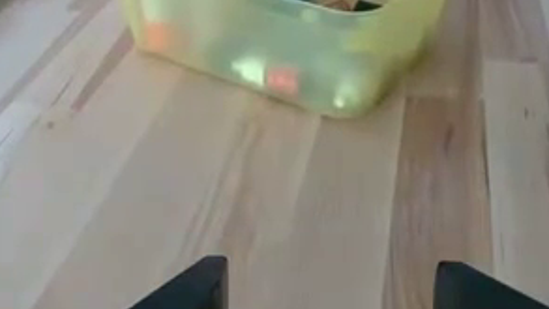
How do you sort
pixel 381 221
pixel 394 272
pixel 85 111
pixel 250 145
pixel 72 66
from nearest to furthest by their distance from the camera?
pixel 394 272 → pixel 381 221 → pixel 250 145 → pixel 85 111 → pixel 72 66

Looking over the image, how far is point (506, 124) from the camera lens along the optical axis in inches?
12.92

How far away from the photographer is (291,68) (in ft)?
1.090

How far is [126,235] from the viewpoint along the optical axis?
0.893 feet

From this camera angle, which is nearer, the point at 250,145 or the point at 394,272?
the point at 394,272

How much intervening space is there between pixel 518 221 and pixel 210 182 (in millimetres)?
145

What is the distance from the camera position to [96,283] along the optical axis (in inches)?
9.88

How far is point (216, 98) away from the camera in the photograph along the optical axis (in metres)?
0.357

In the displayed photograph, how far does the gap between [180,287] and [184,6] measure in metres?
0.285

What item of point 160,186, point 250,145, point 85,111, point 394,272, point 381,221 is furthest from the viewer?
point 85,111

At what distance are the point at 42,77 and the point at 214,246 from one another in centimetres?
18.7

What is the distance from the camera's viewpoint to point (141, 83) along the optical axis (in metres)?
0.372

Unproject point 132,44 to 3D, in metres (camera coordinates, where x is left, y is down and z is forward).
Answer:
(0.095, -0.073, 0.411)

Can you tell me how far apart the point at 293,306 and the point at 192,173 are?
0.097m

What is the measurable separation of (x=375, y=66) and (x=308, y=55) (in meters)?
0.037

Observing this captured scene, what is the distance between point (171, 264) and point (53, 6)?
284 millimetres

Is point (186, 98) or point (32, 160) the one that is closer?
point (32, 160)

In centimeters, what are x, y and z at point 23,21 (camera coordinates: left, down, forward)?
(18.0, -9.5, 44.3)

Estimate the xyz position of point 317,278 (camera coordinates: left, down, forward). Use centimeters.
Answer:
(-1.8, 5.2, 25.0)

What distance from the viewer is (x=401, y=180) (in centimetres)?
29.5

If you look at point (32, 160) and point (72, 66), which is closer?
point (32, 160)

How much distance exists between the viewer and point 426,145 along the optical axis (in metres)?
0.317

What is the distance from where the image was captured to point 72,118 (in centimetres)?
34.5
